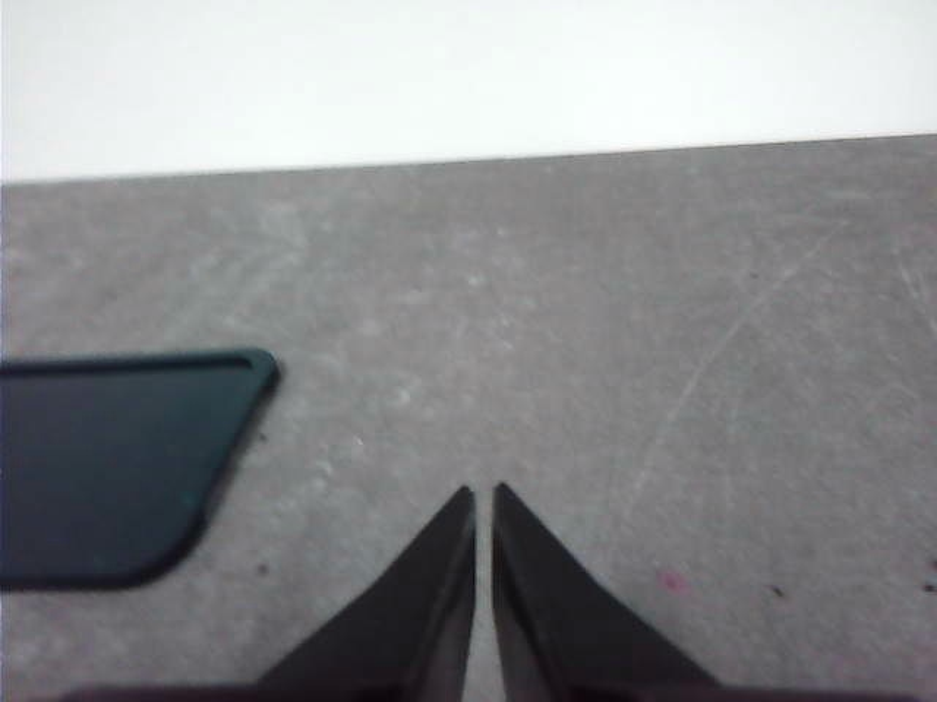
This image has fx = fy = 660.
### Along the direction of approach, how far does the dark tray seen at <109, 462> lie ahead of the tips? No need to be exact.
Estimated 7 inches.

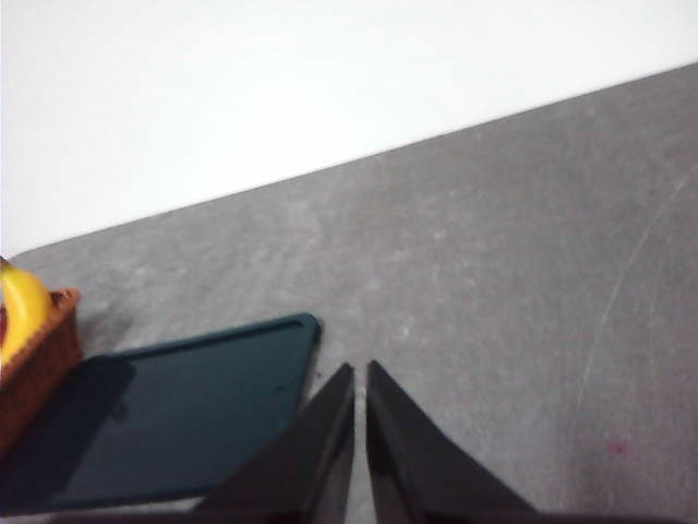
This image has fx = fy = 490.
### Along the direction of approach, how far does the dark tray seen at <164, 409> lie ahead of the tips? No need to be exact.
Estimated 9 inches.

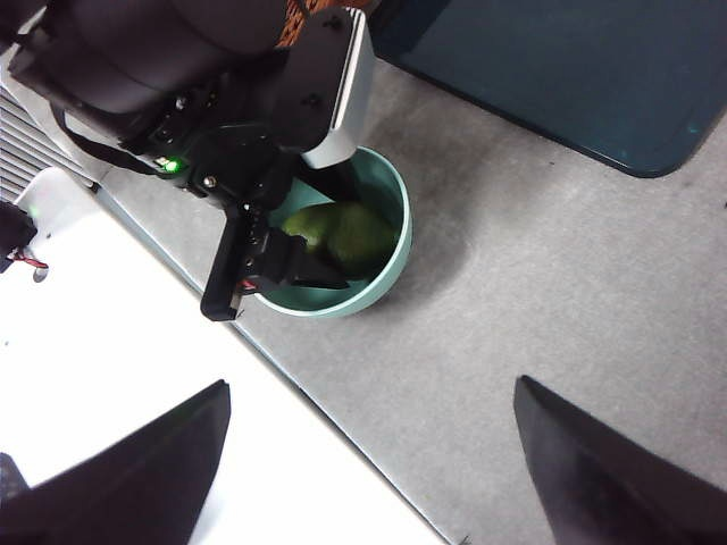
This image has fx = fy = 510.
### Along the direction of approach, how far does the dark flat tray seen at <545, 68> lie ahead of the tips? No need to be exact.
Estimated 11 inches.

